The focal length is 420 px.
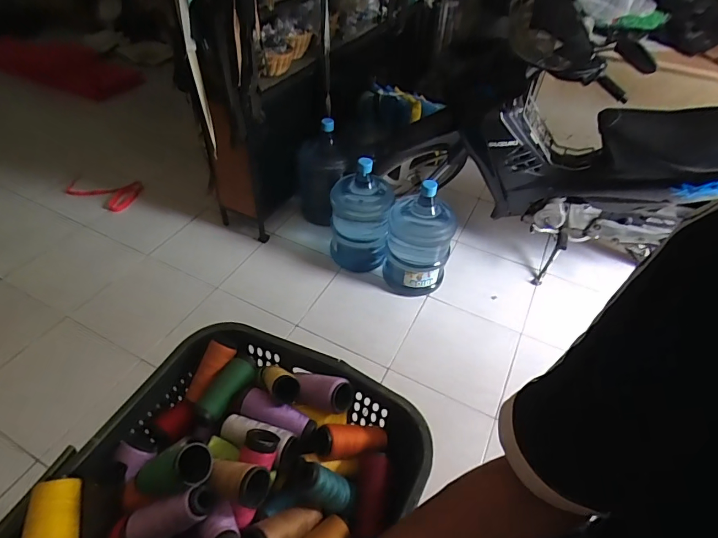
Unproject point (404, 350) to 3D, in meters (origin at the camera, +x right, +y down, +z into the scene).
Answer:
(0.169, 0.305, 1.567)

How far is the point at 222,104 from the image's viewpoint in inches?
55.69

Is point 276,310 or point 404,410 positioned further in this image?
point 276,310

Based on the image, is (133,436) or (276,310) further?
(276,310)

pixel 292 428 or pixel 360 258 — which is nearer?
pixel 292 428

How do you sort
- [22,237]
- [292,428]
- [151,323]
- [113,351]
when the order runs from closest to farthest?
[292,428]
[113,351]
[151,323]
[22,237]

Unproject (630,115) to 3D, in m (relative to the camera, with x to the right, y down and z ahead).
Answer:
(0.960, -0.543, 1.486)

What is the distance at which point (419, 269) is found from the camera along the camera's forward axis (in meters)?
1.647

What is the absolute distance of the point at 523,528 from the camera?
366mm

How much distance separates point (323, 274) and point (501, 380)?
0.829 metres

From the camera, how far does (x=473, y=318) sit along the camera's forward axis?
1.693 m

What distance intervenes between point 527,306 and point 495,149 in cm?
65.5

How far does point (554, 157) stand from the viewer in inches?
65.20

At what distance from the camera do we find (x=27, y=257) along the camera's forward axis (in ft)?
5.832

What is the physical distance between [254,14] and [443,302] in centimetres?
120.9

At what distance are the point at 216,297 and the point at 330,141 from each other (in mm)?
778

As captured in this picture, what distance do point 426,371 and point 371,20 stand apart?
5.032 ft

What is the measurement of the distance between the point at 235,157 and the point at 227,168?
0.060 m

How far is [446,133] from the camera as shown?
1600 mm

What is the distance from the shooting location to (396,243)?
5.495 feet

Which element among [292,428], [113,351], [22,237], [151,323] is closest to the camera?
[292,428]

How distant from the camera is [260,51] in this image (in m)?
1.368

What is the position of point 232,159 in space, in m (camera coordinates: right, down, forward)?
(-0.484, -0.419, 1.603)
